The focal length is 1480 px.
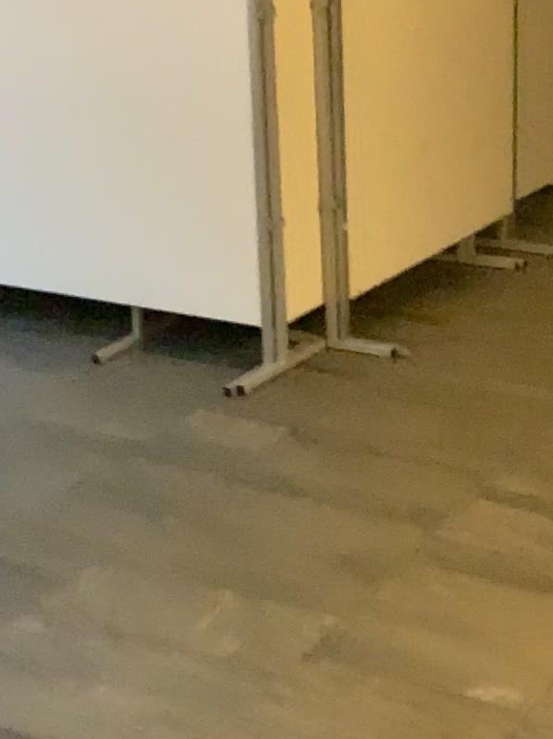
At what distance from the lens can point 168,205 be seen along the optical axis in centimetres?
434

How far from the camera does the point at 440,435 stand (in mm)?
3828

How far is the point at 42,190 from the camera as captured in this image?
15.0 feet

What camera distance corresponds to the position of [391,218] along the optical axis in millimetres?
4658

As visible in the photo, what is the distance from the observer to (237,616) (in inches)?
119

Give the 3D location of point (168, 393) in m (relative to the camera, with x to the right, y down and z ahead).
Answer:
(-0.30, 0.06, 4.16)

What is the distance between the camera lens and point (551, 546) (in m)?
3.22

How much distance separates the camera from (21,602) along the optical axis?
123 inches

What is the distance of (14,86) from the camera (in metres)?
4.50

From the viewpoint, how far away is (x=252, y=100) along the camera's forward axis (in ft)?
13.3
